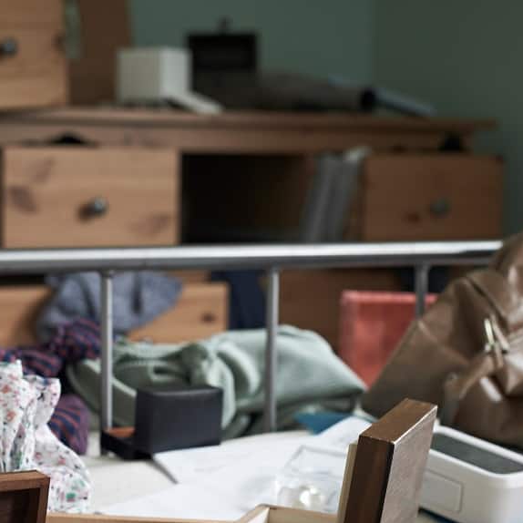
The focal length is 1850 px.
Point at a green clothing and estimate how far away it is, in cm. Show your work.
Location: (229, 374)
Edge pixels: (66, 372), (360, 378)
Apparent size = sqrt((360 - 66)**2 + (378 - 372)**2) = 294 px
Real size ~ 37.9 cm
Depth = focal length * real size / apparent size = 1850 * 37.9 / 294 = 238.5 cm
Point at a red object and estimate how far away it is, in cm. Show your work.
Location: (373, 328)
Edge pixels: (350, 368), (395, 292)
Apparent size = sqrt((395 - 350)**2 + (368 - 292)**2) = 88 px
Real size ~ 12.5 cm
Depth = focal length * real size / apparent size = 1850 * 12.5 / 88 = 262.8 cm
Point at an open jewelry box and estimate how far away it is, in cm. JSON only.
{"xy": [355, 518], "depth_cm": 164.4}
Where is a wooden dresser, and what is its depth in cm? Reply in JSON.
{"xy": [34, 204], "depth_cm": 332.8}
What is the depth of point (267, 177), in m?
3.976
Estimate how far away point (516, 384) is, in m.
2.172
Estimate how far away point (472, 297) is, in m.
2.222
